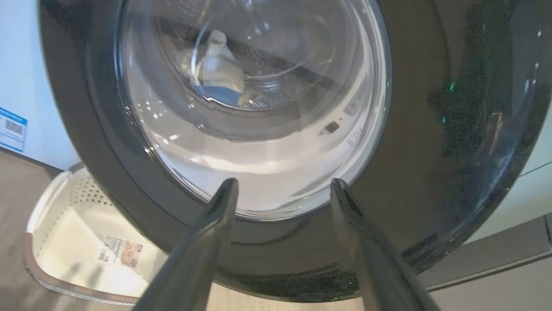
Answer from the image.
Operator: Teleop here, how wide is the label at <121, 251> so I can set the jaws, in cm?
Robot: Approximately 5.0 cm.
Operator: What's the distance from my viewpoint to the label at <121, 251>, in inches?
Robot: It's 19.9 in away.
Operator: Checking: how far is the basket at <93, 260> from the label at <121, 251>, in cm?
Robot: My estimate is 5.3 cm.
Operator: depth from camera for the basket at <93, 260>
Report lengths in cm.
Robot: 46.1 cm or so.
